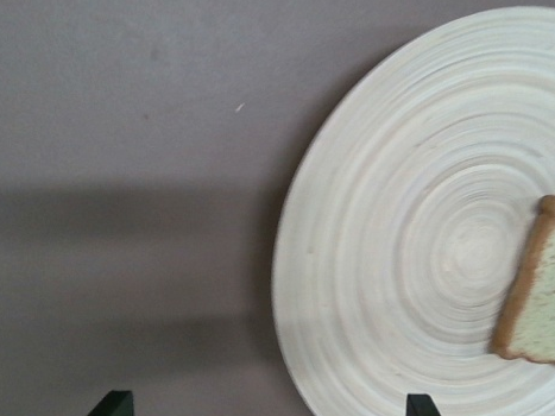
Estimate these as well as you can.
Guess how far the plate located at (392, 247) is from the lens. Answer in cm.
28.2 cm.
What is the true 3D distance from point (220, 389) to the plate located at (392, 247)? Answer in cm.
13.8 cm.
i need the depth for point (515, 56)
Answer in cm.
26.0 cm.
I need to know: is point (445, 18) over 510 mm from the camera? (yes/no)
No.
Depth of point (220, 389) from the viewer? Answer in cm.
28.1 cm.
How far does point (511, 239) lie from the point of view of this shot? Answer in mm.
307 mm.
